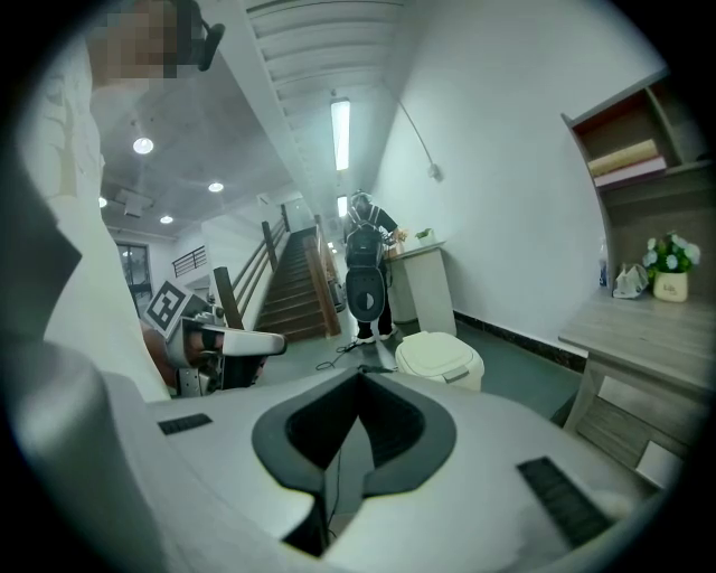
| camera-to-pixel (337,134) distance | 1.58 m |
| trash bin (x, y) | (440,358) |
